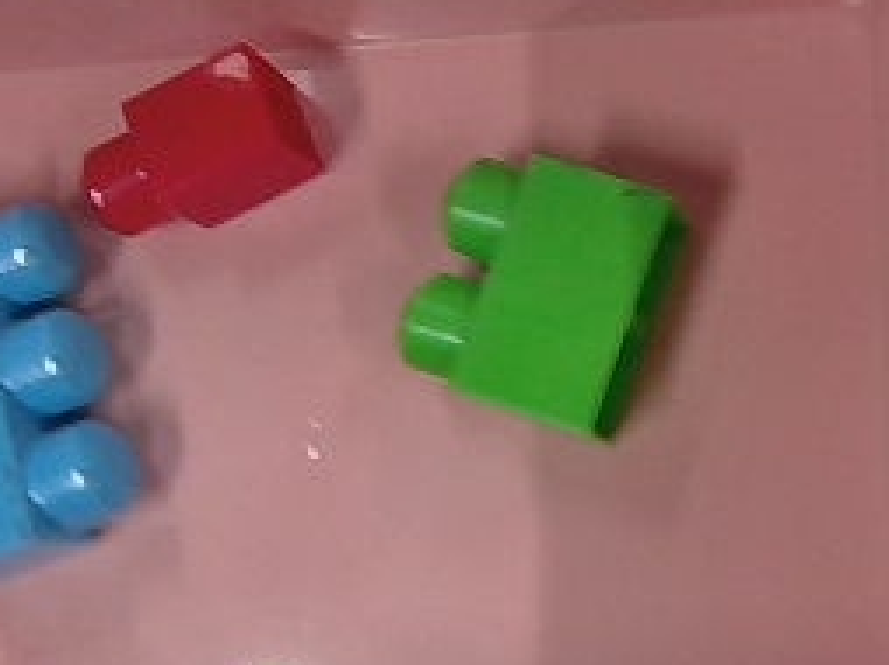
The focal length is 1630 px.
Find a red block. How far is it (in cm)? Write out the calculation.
Location: (215, 145)
Opposite edges: (88, 203), (298, 98)
Apparent size = √((298 - 88)² + (203 - 98)²) = 235 px
Actual size ≈ 6.3 cm
Depth = focal length × actual size / apparent size = 1630 × 6.3 / 235 = 43.7 cm
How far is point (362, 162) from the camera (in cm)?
45.0
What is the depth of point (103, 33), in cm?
44.9
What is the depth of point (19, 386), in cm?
42.6
